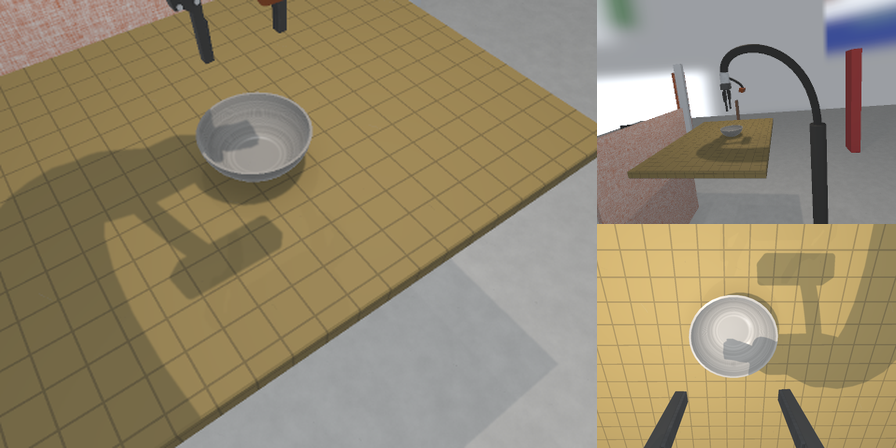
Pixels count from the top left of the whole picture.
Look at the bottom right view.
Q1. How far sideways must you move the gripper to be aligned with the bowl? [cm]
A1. right: 0.2

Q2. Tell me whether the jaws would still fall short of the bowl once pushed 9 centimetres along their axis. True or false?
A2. true

